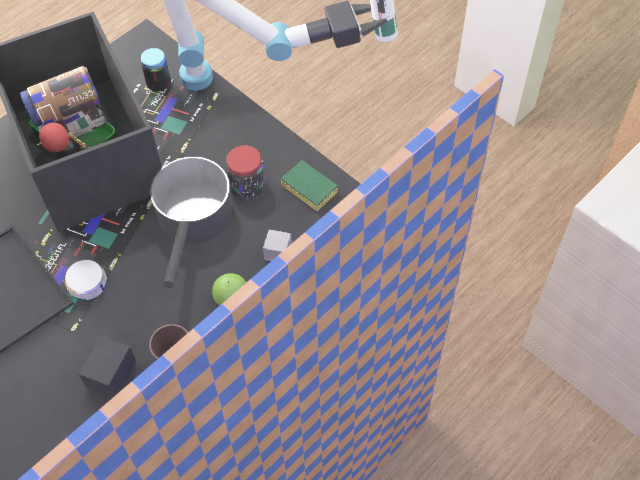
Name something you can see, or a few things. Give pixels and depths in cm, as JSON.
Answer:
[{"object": "jar", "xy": [155, 69], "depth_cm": 222.7}, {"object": "can", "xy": [85, 279], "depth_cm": 197.4}]

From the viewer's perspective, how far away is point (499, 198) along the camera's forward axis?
324.4 centimetres

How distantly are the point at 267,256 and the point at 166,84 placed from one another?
555 mm

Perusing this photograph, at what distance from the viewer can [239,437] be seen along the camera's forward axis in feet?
5.46

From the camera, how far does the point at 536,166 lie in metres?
3.31

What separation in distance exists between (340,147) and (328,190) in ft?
4.24

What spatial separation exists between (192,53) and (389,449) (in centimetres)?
125.6

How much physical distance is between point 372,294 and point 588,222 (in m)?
0.80

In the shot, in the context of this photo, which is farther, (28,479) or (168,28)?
(168,28)

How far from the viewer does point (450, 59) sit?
3589 mm

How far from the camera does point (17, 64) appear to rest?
2145 millimetres

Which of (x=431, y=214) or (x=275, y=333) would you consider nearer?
(x=275, y=333)

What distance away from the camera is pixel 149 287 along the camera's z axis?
2.00 meters

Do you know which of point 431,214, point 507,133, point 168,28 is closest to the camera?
point 431,214

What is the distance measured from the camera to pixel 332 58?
3.60 meters

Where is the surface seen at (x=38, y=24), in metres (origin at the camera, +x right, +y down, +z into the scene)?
(-1.116, -0.854, 3.718)

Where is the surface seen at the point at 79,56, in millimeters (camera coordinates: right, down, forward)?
(-566, -432, 2210)

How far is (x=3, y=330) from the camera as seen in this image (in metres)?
1.95
